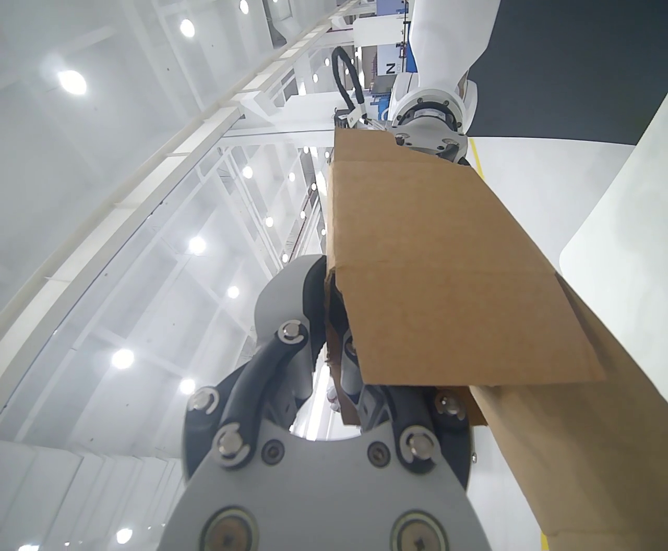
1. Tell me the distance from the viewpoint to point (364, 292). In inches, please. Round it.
3in
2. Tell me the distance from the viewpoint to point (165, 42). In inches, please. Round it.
164in
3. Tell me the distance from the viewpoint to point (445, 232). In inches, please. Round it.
4in
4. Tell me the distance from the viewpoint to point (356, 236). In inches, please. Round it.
4in
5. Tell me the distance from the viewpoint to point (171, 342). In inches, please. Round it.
191in
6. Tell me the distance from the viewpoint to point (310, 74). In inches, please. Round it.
284in
